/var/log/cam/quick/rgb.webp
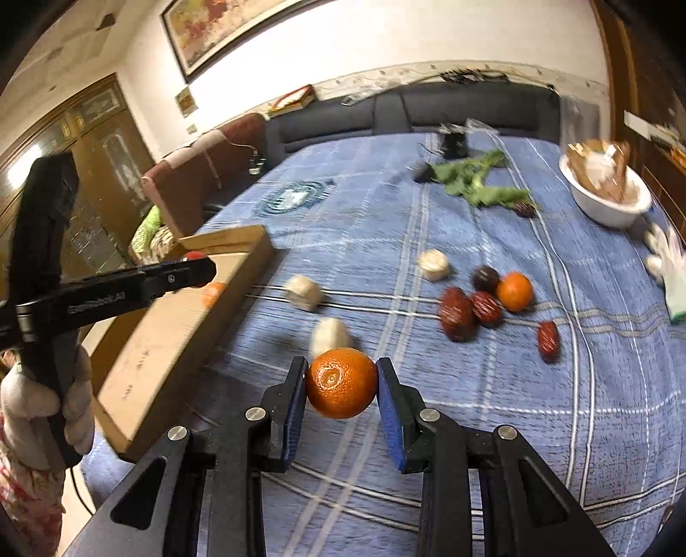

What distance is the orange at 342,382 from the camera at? I'd say 4 in.
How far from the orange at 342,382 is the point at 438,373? My estimate is 4 in.
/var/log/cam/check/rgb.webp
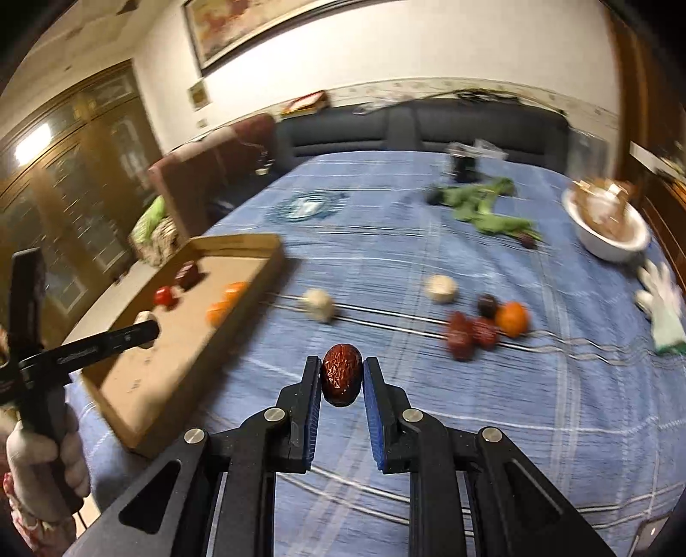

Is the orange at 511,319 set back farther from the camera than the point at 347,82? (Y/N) N
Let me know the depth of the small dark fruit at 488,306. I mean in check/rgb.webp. 8 in or so.
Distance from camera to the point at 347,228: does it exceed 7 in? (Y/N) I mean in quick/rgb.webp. Y
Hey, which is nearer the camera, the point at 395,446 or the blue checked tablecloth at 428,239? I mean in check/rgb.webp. The point at 395,446, by the look of it.
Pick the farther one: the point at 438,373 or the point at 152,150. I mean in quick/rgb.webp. The point at 152,150 is the more distant one.
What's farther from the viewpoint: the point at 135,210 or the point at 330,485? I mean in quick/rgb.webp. The point at 135,210.
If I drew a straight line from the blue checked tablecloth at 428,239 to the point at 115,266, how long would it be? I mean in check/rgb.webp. I'd say 140 in.
